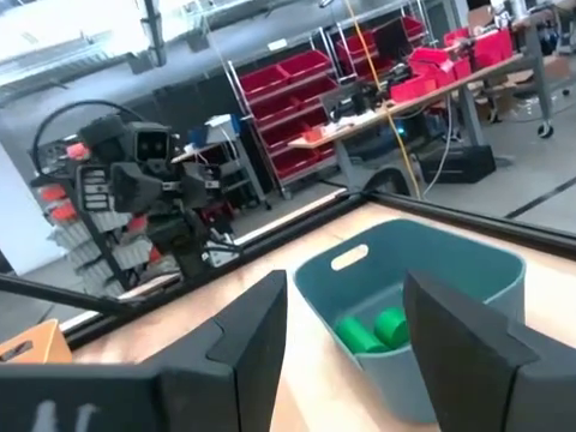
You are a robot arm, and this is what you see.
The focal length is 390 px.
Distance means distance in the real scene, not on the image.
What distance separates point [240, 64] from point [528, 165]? 332 centimeters
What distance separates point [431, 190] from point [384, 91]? 85 centimeters
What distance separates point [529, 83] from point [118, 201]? 427 centimeters
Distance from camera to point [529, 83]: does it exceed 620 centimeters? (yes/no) no
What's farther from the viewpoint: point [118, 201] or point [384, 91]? point [384, 91]
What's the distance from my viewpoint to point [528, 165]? 270 centimeters
